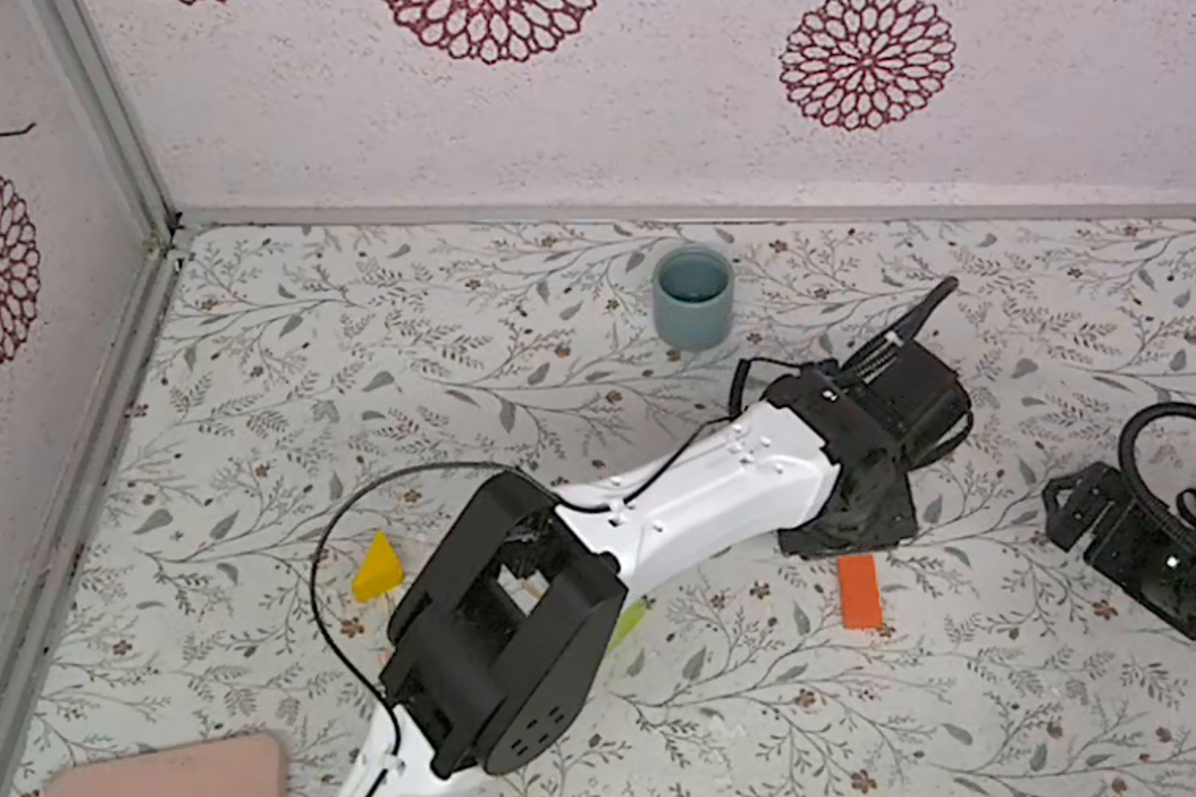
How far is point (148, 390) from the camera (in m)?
1.106
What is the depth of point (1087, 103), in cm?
119.4
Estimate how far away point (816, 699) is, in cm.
90.8
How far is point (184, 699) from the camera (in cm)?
90.7
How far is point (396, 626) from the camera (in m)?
0.600
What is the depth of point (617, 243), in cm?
122.3
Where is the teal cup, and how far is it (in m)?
(691, 292), 1.111 m
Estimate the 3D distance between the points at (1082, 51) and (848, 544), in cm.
59.4
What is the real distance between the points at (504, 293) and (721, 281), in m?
0.228
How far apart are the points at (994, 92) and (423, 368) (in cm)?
62.3
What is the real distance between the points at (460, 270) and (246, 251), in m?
0.227
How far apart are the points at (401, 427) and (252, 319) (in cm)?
21.2
